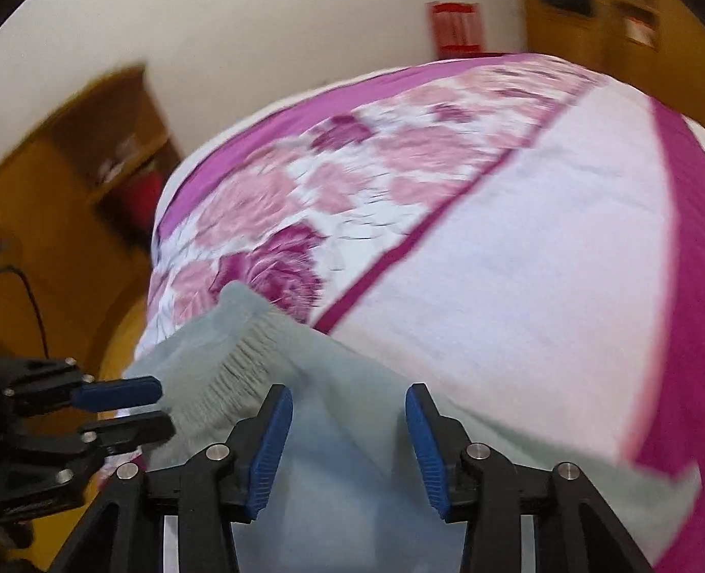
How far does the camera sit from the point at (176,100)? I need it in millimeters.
It's 1060 millimeters away.
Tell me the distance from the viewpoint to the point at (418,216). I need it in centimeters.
The point at (418,216) sits about 26 centimeters away.
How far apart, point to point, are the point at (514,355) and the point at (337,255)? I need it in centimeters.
About 15 centimeters.
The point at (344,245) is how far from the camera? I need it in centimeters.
About 25 centimeters.
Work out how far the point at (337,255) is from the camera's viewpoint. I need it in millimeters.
It's 246 millimeters away.
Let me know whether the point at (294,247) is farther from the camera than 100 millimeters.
yes
